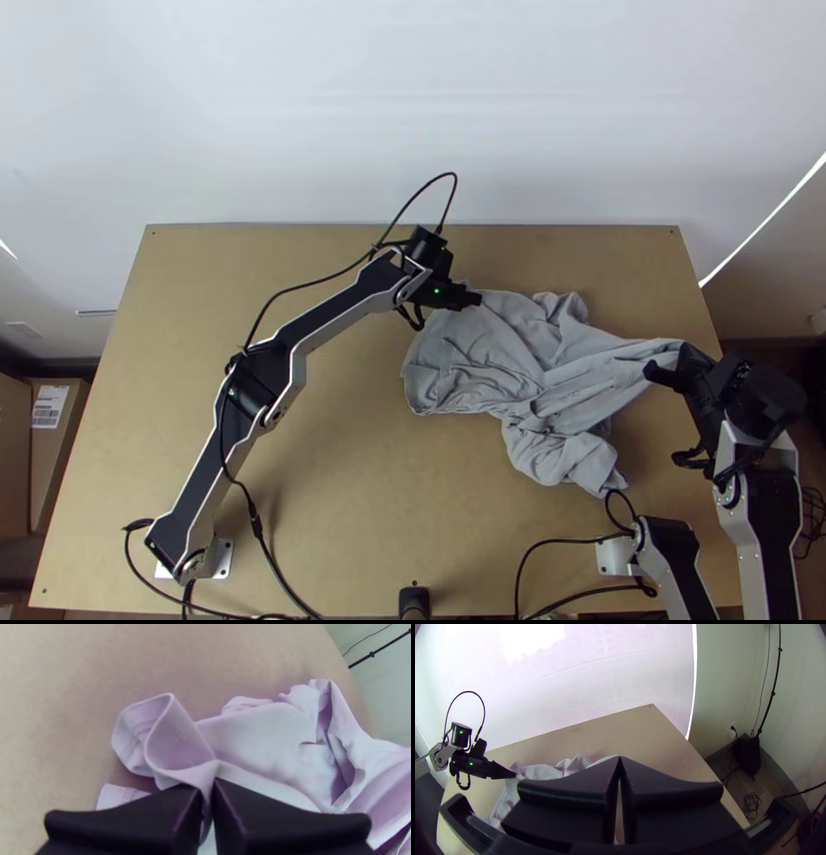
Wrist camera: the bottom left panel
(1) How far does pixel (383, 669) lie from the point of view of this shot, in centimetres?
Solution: Roughly 103.2 centimetres
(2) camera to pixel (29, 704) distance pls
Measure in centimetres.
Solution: Roughly 11.2 centimetres
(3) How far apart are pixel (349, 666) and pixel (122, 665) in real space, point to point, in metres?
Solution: Roughly 1.443 metres
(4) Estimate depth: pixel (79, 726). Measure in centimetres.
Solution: Roughly 12.8 centimetres
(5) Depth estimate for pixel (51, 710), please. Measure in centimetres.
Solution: Roughly 12.0 centimetres
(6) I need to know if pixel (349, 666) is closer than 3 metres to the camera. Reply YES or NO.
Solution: YES
